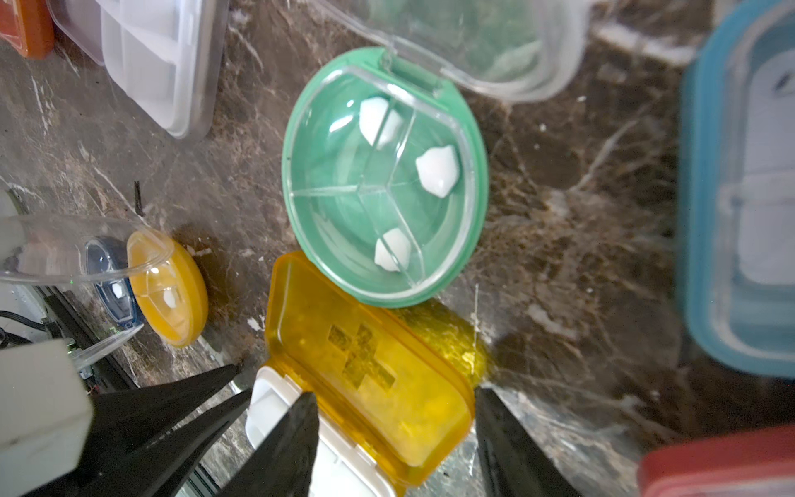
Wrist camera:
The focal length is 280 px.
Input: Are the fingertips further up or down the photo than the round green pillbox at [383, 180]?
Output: Down.
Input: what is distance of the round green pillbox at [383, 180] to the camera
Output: Roughly 9.8 centimetres.
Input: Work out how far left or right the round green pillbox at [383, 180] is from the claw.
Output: Left by 0.5 centimetres.
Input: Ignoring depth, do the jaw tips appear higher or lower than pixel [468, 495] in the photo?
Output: Higher.
